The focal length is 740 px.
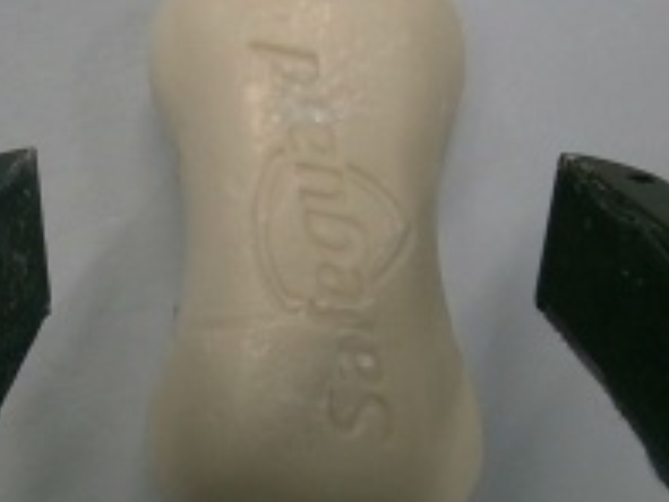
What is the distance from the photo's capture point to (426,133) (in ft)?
0.368

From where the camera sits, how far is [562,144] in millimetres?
146

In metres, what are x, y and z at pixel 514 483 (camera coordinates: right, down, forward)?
(0.032, 0.042, 0.139)

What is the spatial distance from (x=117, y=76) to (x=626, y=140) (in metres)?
0.098

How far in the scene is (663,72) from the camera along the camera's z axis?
15.0 centimetres

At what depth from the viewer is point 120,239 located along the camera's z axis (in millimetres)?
131

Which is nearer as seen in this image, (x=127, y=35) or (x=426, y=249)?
(x=426, y=249)

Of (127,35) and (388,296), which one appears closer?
(388,296)

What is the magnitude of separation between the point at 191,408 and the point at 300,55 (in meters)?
0.053

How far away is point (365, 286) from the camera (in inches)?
4.16

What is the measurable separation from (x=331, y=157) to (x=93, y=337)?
0.186ft

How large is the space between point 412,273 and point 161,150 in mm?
54

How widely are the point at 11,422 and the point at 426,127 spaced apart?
0.286 feet

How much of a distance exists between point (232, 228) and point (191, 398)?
0.083 ft

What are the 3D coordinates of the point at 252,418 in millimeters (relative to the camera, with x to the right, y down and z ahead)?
(-12, 23, 103)

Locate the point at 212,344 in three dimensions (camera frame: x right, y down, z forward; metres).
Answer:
(-0.018, 0.013, 0.105)

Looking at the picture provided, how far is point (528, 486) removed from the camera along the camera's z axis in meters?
0.139

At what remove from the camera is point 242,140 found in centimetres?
10.6

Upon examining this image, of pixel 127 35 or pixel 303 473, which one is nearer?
pixel 303 473

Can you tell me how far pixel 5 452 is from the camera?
12.6cm

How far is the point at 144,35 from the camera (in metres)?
0.135
